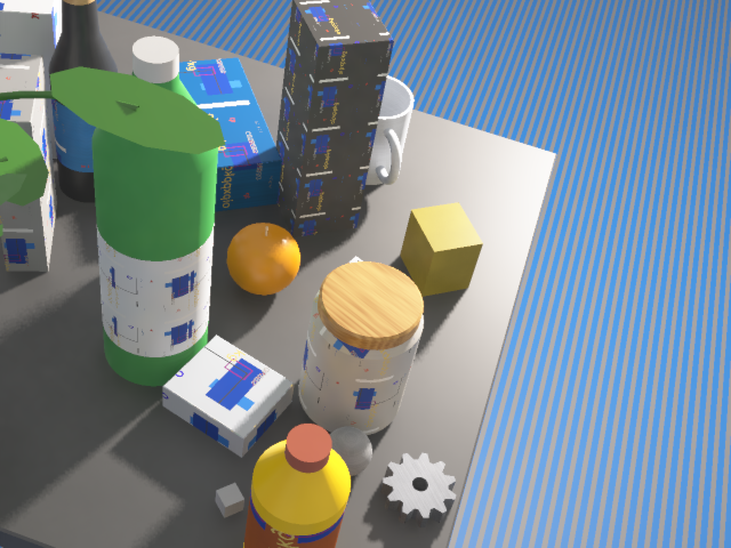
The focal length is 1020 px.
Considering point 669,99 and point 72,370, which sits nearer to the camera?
point 72,370

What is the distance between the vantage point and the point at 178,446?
0.826 metres

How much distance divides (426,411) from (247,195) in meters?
0.290

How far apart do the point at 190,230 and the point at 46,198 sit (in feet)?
0.750

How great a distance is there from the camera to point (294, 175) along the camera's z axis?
3.167ft

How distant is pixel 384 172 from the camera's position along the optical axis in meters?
1.053

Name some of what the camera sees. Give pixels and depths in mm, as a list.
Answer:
- jar (360,346): 769 mm
- gear (414,499): 807 mm
- box (227,395): 832 mm

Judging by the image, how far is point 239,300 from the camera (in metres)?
0.941

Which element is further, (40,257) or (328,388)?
(40,257)

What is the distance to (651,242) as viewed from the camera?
7.390 feet

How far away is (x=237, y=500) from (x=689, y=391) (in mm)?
1398

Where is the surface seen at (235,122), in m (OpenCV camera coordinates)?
(-0.130, -0.152, 1.020)

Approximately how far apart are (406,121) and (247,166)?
0.171 meters

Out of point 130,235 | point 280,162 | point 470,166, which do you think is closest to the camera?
point 130,235

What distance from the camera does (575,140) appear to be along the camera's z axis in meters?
2.462

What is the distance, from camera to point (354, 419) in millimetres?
832

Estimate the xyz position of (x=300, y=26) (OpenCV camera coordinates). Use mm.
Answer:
(-56, -213, 876)

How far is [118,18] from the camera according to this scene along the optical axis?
121.0cm
